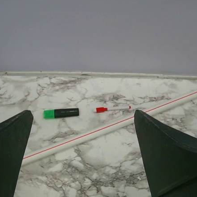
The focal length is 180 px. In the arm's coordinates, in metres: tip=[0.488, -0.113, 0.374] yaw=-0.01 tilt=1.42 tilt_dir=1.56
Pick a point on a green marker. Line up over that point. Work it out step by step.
Green marker: pixel (61, 112)
Where the gripper would land: (90, 169)
Gap right in the image ≈ -0.084 m
Gap up in the image ≈ 0.154 m
Image right, in the arm's axes = (cos(yaw), sin(yaw)) = (cos(-0.01), sin(-0.01)) = (1.000, -0.010)
Image up, in the arm's axes = (-sin(yaw), cos(yaw)) = (0.010, 1.000)
Move = gap right × image right + gap up × image up = -0.084 × (1.000, -0.010) + 0.154 × (0.010, 1.000) = (-0.082, 0.155) m
New position = tip + move = (0.488, -0.113) + (-0.082, 0.155) = (0.406, 0.042) m
Distance to move = √((-0.082)² + 0.155²) = 0.175 m
Lined up before moving (within 0.02 m)? 0.175 ≥ 0.02, so no
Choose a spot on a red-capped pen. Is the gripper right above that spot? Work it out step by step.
Red-capped pen: pixel (113, 109)
Where the gripper would land: (90, 169)
Gap right in the image ≈ 0.072 m
Gap up in the image ≈ 0.170 m
Image right, in the arm's axes = (cos(yaw), sin(yaw)) = (cos(-0.01), sin(-0.01)) = (1.000, -0.010)
Image up, in the arm's axes = (-sin(yaw), cos(yaw)) = (0.010, 1.000)
Move = gap right × image right + gap up × image up = 0.072 × (1.000, -0.010) + 0.170 × (0.010, 1.000) = (0.074, 0.169) m
New position = tip + move = (0.488, -0.113) + (0.074, 0.169) = (0.562, 0.056) m
Distance to move = √(0.074² + 0.169²) = 0.184 m
Lined up (within 0.02 m)? 0.184 ≥ 0.02, so no
